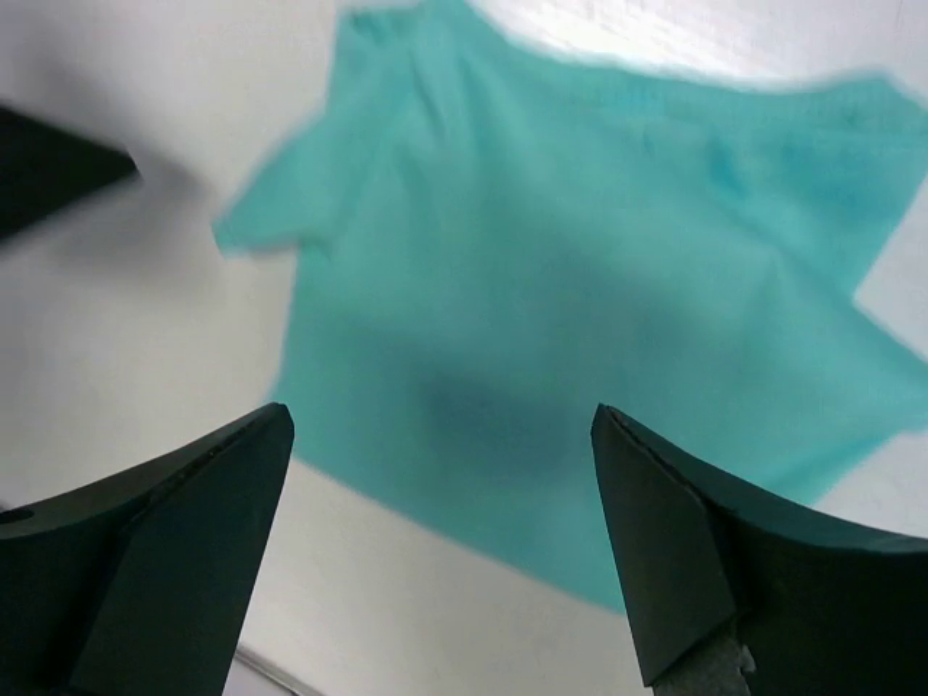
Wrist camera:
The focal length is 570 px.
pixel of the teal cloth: (580, 276)
